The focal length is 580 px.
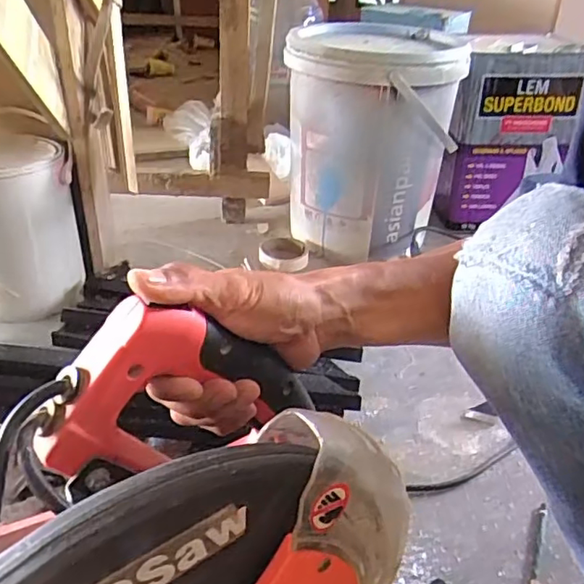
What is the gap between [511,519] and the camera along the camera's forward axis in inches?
24.17

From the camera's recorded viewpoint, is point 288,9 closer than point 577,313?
No

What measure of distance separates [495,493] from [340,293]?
38.9 centimetres

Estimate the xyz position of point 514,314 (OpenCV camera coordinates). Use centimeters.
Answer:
(11.4, 1.2, 29.9)

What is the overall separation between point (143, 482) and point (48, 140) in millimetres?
772

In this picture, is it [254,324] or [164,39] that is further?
[164,39]

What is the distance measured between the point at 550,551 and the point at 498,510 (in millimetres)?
61

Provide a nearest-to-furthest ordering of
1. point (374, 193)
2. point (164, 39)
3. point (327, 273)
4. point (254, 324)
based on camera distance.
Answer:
point (254, 324) → point (327, 273) → point (374, 193) → point (164, 39)

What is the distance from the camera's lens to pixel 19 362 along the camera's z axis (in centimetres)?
66.3

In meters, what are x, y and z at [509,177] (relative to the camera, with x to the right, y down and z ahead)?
(0.406, -0.214, 1.090)

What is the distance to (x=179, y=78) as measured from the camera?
204.9 cm

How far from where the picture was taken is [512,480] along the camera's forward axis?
65.7 centimetres

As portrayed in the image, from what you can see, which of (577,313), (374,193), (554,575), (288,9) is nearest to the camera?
(577,313)

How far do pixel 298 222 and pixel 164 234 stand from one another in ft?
0.860

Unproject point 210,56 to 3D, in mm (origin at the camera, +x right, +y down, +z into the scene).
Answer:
(-325, -937, 2329)

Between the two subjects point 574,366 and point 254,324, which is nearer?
point 574,366

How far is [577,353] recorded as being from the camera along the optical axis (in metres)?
0.297

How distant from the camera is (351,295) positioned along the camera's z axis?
1.282 feet

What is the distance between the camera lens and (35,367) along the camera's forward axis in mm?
662

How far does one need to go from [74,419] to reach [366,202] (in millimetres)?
760

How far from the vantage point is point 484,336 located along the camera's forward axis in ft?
1.045

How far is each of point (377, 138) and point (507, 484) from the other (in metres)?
0.537

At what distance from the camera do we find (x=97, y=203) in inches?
35.43
